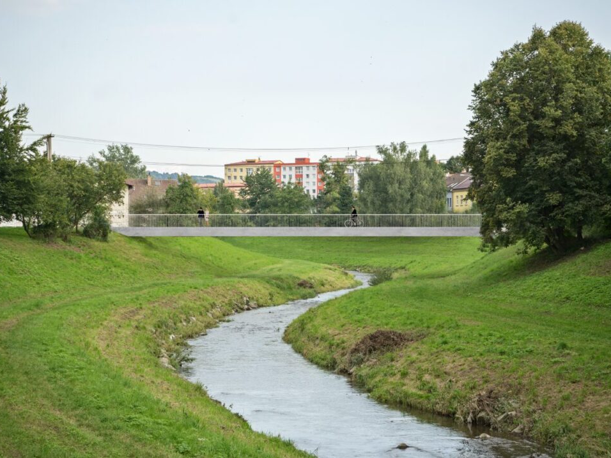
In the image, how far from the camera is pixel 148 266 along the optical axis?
217ft

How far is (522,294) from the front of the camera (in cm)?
4105

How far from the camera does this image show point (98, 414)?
18564 millimetres

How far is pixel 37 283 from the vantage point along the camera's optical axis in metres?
46.8

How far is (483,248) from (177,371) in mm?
27935

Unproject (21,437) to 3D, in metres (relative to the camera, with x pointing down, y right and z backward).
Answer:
(4.29, -5.84, -15.67)

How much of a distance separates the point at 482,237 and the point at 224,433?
3512 cm

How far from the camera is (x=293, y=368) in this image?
32.5 m

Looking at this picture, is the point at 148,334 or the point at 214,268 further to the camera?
the point at 214,268

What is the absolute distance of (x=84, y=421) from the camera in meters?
17.9

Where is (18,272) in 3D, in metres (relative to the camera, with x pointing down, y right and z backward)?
(2.69, -17.78, -47.18)

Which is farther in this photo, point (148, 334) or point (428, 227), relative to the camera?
point (428, 227)

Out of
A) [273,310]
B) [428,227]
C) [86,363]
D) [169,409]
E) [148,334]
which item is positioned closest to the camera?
[169,409]

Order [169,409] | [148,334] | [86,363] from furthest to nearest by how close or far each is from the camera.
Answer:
[148,334]
[86,363]
[169,409]

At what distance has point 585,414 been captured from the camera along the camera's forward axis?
20366mm

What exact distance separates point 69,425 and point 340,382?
1402cm

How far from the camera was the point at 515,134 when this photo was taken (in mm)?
47089

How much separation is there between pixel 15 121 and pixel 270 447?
46.1 m

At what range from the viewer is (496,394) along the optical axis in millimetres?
23633

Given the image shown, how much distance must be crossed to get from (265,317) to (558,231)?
19.8m

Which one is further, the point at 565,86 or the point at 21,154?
the point at 21,154

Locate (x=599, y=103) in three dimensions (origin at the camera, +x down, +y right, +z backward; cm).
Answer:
(-763, 1779, -4651)

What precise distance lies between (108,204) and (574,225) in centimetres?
4237
